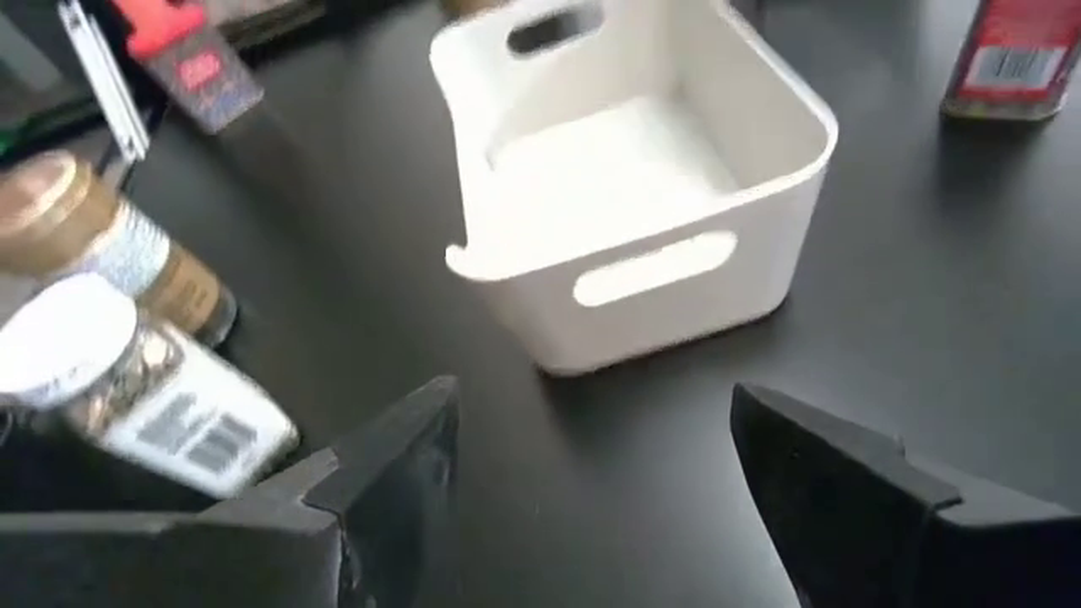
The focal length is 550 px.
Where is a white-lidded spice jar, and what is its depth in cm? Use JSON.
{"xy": [103, 365], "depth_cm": 18.4}
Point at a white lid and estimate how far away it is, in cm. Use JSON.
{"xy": [65, 336], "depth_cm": 18.3}
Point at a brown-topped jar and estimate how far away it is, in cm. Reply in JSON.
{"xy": [73, 227], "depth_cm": 24.7}
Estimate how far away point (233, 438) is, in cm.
23.2
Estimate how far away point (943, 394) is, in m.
0.20
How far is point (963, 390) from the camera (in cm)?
19.6
